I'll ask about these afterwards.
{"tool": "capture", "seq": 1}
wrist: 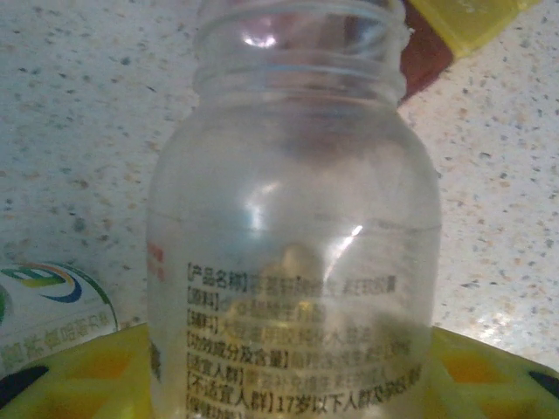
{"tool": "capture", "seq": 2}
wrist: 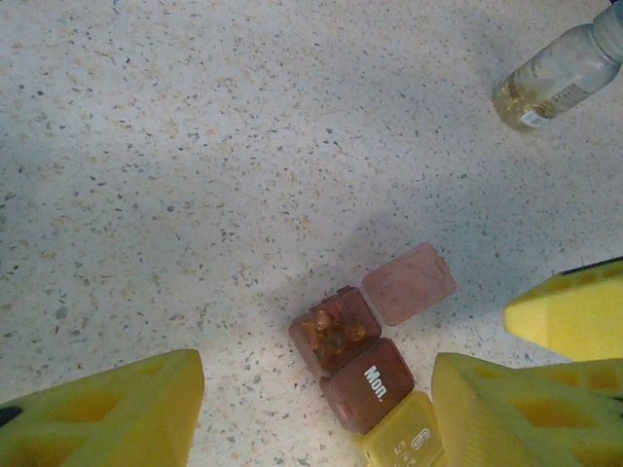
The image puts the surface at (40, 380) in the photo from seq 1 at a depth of 2.3 inches.
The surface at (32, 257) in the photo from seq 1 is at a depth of 4.6 inches.
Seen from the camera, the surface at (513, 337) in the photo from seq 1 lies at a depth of 5.0 inches.
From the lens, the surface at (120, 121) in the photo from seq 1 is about 4.9 inches away.
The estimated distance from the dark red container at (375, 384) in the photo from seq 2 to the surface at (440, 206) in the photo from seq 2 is 5.3 inches.
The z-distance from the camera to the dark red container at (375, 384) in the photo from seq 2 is 6.7 inches.
